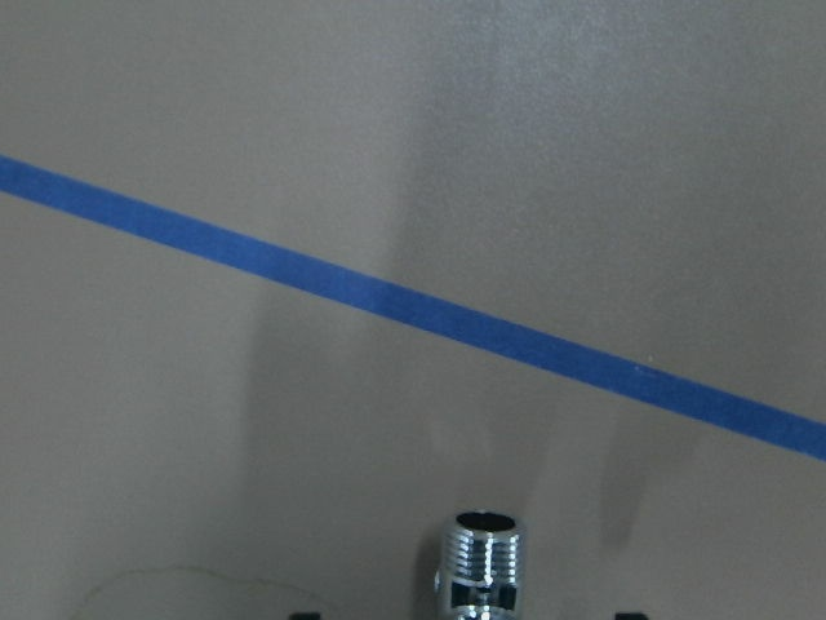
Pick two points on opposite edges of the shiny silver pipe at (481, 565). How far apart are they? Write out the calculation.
Physical span ≈ 1.9 cm
Opposite edges: (439, 564), (522, 567)
Apparent span = √((522 − 439)² + (567 − 564)²) = 83 px
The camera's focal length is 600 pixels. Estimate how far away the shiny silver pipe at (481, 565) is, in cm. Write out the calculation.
Depth = focal length × physical span / apparent span = 600 × 1.9 / 83 = 13.7 cm
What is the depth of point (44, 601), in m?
0.176
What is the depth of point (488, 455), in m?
0.170
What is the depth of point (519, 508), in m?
0.171
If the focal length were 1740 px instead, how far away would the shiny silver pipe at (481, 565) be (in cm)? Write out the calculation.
Depth = focal length × physical span / apparent span = 1740 × 1.9 / 83 = 39.8 cm
